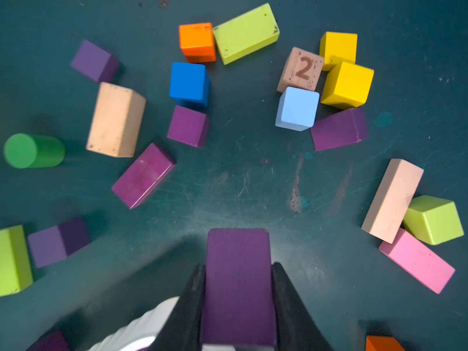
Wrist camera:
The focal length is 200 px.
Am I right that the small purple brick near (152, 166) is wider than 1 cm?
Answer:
Yes
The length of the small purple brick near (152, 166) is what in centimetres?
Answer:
6.1
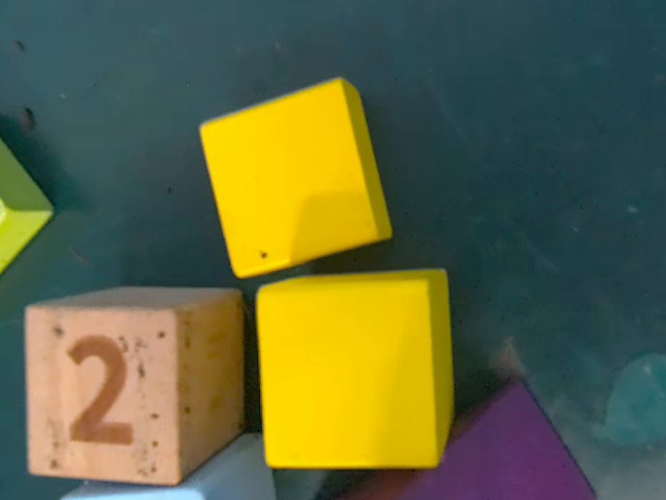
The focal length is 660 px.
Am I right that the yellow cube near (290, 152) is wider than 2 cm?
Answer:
Yes
